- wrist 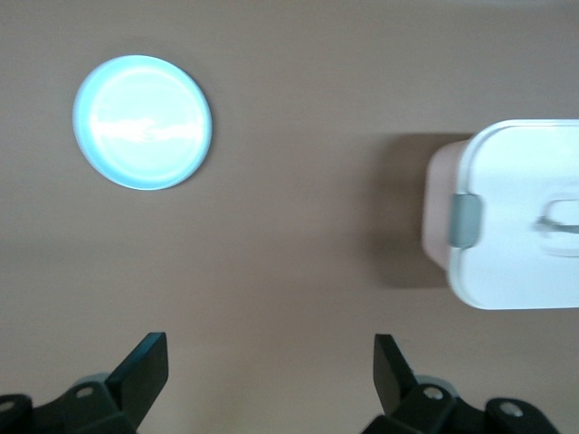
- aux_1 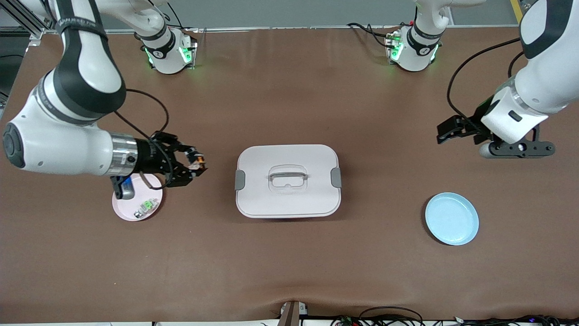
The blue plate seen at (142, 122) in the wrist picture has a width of 7.5 inches.
